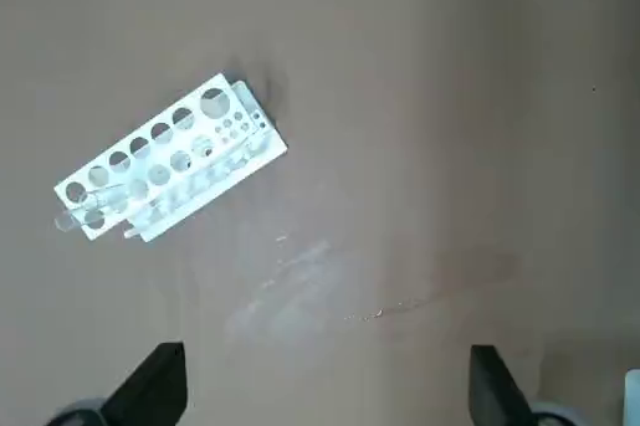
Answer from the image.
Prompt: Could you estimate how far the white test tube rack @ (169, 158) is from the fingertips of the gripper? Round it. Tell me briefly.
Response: approx 0.40 meters

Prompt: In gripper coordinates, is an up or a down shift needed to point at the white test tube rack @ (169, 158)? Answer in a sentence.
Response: The gripper should go up.

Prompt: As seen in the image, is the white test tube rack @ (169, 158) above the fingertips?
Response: Yes.

